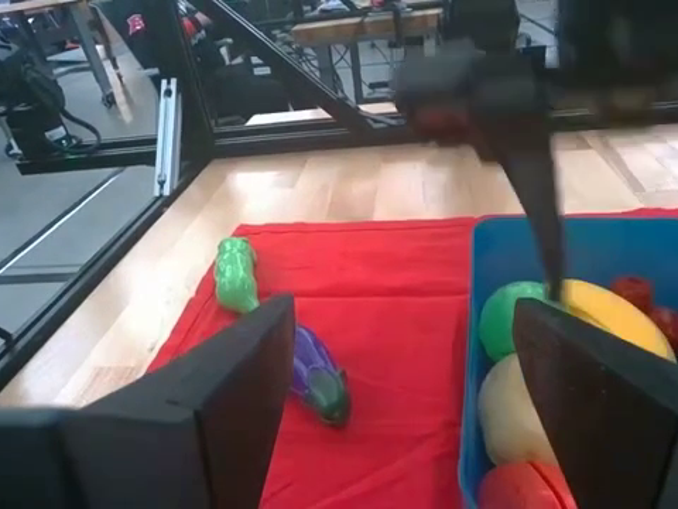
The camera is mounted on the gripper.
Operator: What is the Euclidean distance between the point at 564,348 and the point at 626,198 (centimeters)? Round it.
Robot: They're about 38 cm apart.
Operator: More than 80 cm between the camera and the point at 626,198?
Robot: No.
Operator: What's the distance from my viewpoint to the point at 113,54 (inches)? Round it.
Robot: Maybe 163 in.
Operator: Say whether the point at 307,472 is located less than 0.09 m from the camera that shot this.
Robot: No.
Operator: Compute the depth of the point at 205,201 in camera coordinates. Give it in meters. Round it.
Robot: Looks like 0.51 m.
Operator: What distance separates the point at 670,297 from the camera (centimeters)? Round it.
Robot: 25 cm.
